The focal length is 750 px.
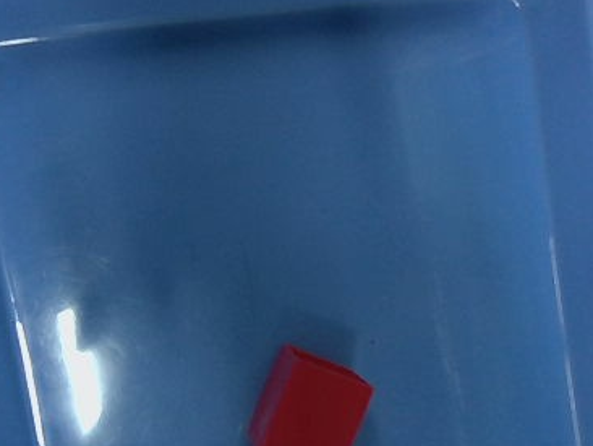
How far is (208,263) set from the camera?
0.911 ft

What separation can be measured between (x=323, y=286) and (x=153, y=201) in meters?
0.07

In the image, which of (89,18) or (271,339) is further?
(271,339)

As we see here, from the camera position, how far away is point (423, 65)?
0.29m

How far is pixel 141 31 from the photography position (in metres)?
0.27

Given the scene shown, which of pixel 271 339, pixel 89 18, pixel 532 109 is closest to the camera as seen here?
pixel 89 18

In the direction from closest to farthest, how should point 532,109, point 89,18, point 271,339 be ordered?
point 89,18, point 271,339, point 532,109

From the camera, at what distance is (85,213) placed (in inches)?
10.58

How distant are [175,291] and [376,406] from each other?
0.297 feet

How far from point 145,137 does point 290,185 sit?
0.184ft

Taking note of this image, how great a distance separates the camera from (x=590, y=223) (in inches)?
11.18

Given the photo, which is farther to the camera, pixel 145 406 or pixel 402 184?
pixel 402 184

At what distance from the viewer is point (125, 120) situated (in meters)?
0.27

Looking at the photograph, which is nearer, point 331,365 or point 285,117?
point 331,365

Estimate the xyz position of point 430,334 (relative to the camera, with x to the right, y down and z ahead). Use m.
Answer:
(0.053, 0.044, 0.295)

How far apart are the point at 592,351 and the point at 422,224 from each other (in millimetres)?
83

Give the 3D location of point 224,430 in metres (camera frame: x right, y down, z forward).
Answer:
(-0.027, 0.078, 0.279)

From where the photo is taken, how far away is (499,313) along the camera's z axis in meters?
0.30

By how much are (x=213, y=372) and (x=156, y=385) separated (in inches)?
0.84

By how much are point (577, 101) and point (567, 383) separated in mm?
114

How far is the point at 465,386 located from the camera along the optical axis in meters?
0.30

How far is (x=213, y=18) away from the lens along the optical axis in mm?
276

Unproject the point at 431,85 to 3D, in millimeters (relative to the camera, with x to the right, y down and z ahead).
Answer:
(52, -53, 296)
